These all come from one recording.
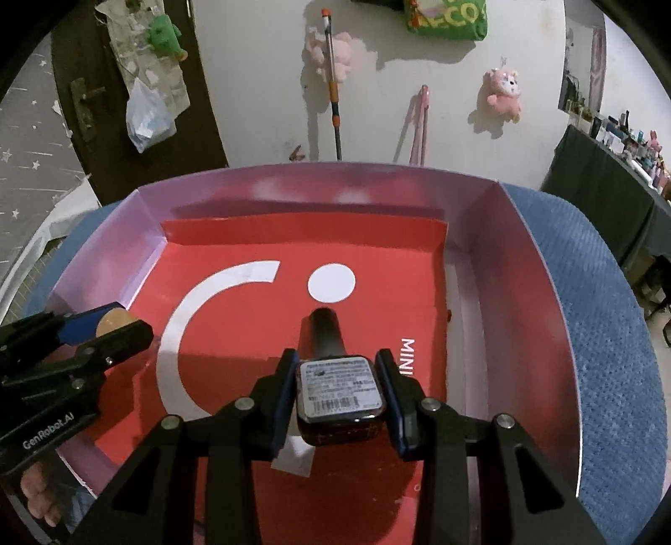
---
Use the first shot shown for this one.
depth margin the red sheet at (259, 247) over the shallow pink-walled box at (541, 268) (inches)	4.5
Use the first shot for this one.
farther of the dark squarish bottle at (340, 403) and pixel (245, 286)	pixel (245, 286)
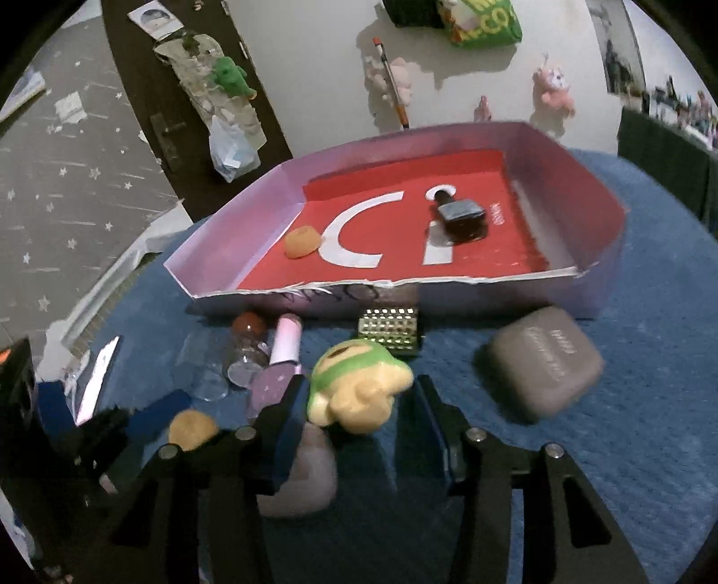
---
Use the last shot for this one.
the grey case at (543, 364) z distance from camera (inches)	3.8
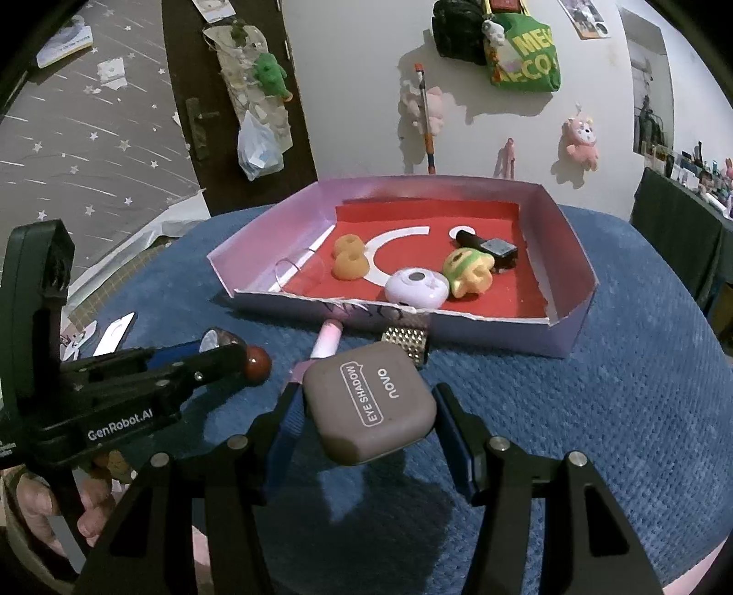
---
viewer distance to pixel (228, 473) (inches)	2.4
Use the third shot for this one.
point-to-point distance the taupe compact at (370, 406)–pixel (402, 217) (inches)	12.4
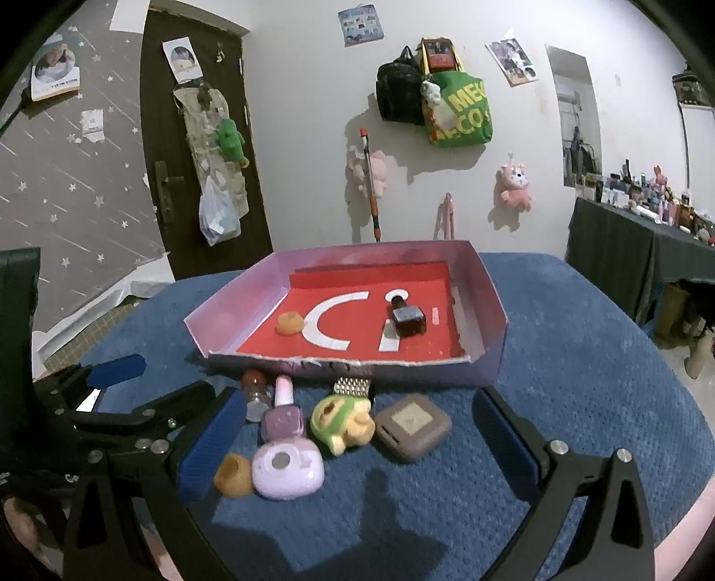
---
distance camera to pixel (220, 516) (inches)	5.4
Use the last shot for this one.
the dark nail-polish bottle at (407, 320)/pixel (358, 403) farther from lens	dark nail-polish bottle at (407, 320)
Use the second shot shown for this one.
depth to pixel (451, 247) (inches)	7.6
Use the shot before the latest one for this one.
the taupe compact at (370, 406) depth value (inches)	4.0
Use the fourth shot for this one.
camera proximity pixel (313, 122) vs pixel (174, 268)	pixel (174, 268)
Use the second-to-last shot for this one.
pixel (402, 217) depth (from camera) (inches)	14.3
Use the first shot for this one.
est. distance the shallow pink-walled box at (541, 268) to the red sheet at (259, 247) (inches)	7.6
